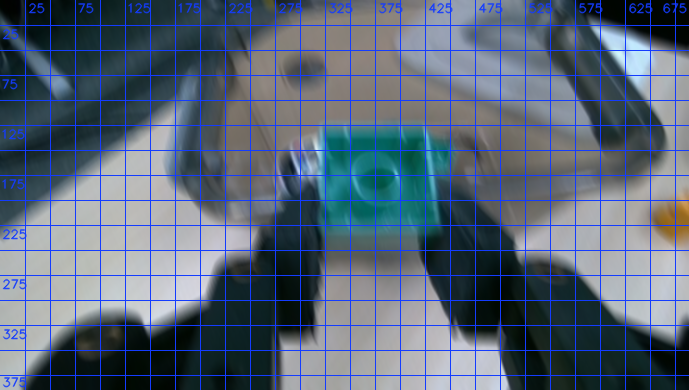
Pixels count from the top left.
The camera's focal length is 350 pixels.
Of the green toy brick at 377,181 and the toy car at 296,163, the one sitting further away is the toy car.
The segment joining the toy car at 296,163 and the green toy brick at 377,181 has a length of 17.9 centimeters.
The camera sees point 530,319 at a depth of 6.2 centimeters.
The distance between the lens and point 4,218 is 109.6 centimeters.
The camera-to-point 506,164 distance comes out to 31.7 centimeters.
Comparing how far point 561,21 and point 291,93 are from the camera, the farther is point 291,93.
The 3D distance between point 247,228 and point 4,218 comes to 126.1 centimeters.
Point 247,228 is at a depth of 30.3 centimeters.
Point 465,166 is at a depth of 32.1 centimeters.
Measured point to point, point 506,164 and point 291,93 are 19.9 centimeters apart.
